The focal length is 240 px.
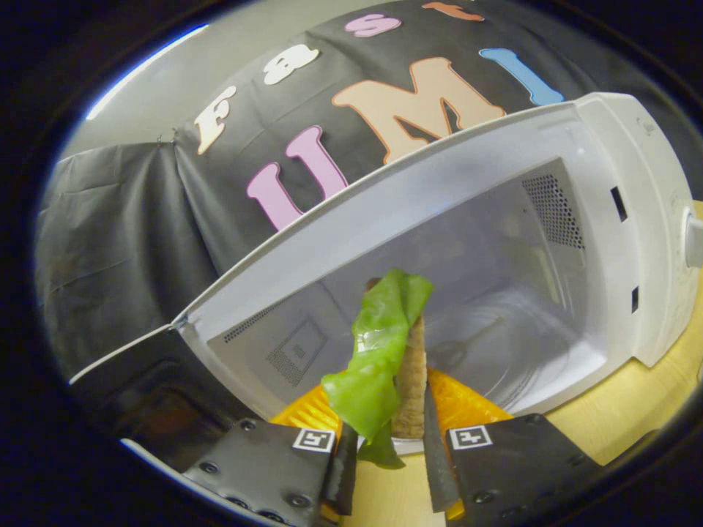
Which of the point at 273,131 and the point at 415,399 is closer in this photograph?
the point at 415,399

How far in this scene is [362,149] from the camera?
0.51 meters

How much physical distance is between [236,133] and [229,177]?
0.606 ft

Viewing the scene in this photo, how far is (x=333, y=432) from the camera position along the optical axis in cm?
6.8

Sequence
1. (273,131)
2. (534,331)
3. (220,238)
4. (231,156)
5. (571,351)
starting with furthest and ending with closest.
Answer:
(220,238) > (231,156) > (273,131) > (534,331) > (571,351)

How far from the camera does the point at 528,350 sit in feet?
0.56

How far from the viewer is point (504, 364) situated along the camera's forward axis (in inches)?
6.88

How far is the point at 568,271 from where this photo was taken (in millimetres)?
125

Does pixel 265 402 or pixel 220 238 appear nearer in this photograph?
pixel 265 402

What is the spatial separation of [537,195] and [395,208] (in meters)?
0.12

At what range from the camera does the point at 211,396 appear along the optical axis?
21.53 inches

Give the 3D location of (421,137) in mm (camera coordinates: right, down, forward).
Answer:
(150, -335, 460)

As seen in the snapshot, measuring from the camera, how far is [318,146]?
544 millimetres

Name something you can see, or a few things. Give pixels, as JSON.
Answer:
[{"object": "food", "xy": [385, 359]}, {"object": "microwave oven", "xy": [638, 219]}, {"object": "round knob", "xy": [694, 240]}, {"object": "wooden table", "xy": [656, 402]}]

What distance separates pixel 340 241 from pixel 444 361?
0.21 meters

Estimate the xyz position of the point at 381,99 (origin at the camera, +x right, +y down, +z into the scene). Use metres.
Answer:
(0.053, -0.475, 0.456)

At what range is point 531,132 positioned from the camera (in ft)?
0.23

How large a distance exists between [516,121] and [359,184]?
0.09 meters
